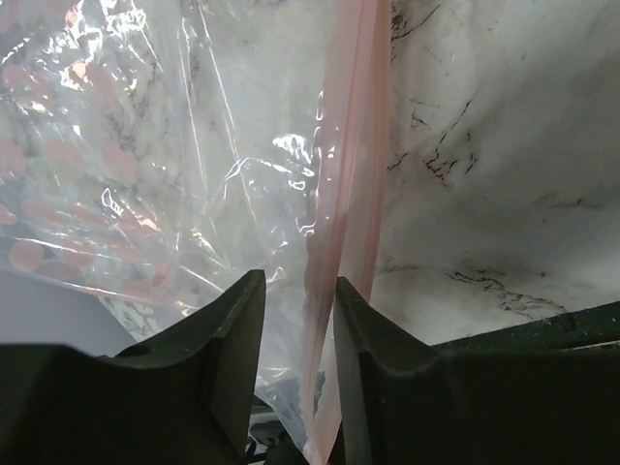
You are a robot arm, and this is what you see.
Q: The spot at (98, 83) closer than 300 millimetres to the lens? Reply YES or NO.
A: YES
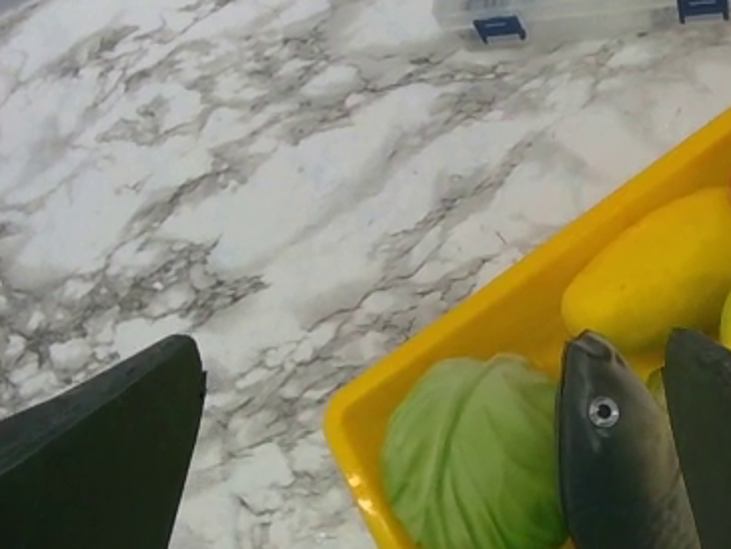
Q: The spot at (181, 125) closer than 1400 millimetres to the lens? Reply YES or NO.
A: YES
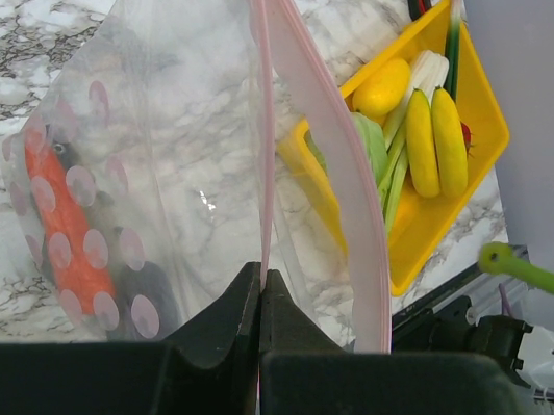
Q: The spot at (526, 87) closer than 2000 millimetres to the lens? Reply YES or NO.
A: YES
